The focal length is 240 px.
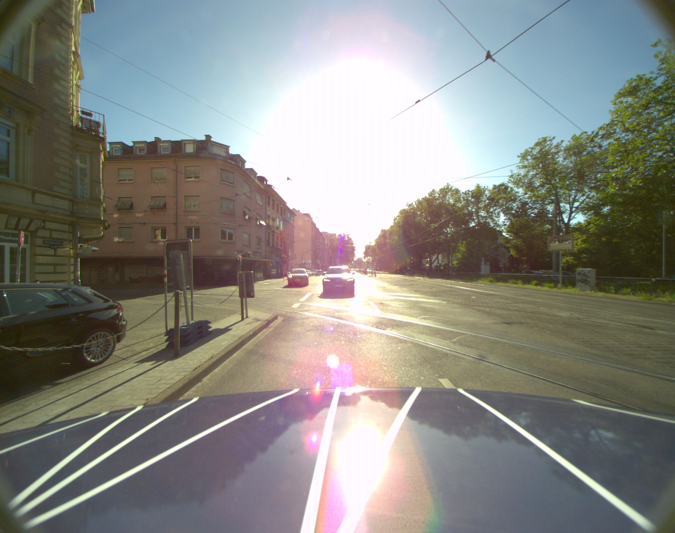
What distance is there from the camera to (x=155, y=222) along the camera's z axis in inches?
958

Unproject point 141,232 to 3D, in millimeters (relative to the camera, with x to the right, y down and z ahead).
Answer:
(-20324, -3742, 24465)

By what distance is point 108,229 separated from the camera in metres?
12.8

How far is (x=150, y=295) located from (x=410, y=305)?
54.1 ft

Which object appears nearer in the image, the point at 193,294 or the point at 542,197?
the point at 193,294

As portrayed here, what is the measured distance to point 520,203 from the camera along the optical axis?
3092 centimetres

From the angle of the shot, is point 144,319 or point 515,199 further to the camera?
point 515,199

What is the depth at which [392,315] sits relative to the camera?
841 centimetres

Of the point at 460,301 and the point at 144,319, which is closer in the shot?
the point at 144,319

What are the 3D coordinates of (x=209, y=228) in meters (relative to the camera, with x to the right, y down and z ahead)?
(-13.11, -4.08, 24.06)

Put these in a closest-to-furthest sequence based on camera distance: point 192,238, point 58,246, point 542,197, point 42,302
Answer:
point 42,302 → point 58,246 → point 192,238 → point 542,197

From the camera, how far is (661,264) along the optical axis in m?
26.8

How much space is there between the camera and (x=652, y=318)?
7.57 meters

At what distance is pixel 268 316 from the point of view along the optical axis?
26.3 ft

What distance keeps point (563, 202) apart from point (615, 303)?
29474 mm

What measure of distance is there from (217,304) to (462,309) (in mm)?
10813

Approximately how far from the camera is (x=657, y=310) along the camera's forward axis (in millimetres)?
9029

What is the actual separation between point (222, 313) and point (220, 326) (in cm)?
254

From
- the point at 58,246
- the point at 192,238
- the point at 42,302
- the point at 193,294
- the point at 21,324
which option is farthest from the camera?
the point at 192,238

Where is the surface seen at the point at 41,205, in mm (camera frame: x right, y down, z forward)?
(-11641, -2494, 9289)

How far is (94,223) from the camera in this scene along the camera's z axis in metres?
10.8

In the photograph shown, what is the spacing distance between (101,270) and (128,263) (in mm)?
2935

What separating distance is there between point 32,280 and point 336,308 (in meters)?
11.7
